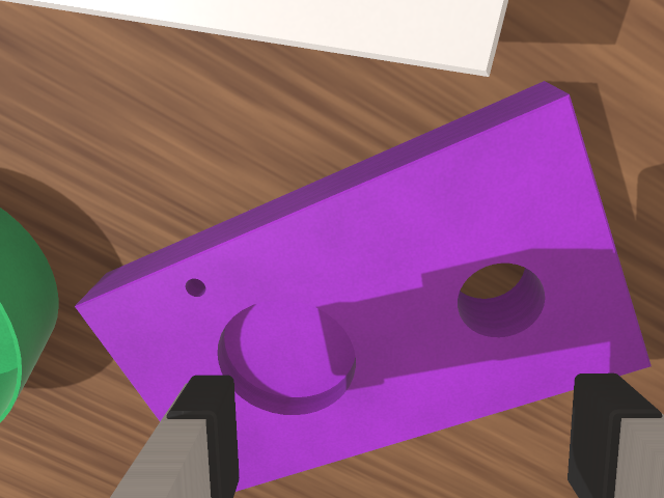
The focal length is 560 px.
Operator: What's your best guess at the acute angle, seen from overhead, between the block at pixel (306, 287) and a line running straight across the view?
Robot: 25°
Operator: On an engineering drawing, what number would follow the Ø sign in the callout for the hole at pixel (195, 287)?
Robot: 0.2 in
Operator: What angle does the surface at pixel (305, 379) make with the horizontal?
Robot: 0°
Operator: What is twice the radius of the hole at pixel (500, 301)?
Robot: 0.9 in
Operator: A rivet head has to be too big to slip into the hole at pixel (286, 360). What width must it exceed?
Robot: 1.5 in
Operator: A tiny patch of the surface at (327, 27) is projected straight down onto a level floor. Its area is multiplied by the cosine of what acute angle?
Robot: 0°
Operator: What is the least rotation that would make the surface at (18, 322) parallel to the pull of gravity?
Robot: 10°
